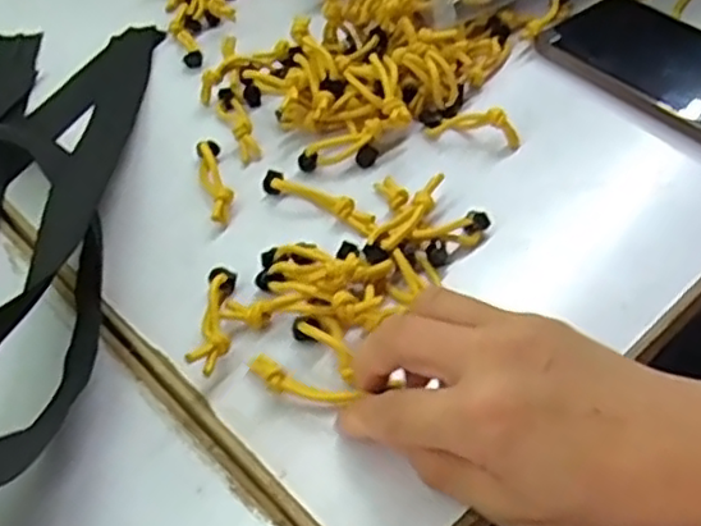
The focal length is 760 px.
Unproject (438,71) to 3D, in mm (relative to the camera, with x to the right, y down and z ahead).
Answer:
(49, -107, 430)

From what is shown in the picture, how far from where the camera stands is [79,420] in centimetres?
32.2

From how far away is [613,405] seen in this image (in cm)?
24.5

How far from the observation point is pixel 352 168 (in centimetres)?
41.1

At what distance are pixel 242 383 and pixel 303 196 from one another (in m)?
0.114

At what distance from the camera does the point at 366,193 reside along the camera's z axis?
395 millimetres

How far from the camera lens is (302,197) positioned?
0.394 meters

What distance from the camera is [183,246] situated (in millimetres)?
379

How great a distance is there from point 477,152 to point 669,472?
8.58 inches

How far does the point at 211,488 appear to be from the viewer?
29.5 cm

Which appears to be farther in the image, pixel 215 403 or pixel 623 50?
pixel 623 50

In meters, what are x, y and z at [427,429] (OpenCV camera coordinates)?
(0.025, 0.055, 0.253)

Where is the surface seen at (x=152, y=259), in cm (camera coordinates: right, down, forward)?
(-9.8, -0.2, 37.5)

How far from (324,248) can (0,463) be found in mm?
168

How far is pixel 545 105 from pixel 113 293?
0.258 m

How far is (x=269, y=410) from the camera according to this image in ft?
1.022

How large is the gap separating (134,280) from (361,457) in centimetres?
14.7

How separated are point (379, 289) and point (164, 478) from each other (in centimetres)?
12.4

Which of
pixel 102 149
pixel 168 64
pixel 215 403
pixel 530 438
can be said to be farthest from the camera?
pixel 168 64

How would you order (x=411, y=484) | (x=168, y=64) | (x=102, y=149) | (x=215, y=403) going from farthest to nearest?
(x=168, y=64) → (x=102, y=149) → (x=215, y=403) → (x=411, y=484)

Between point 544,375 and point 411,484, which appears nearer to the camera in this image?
point 544,375

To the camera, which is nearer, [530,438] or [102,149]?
[530,438]

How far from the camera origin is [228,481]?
0.297m
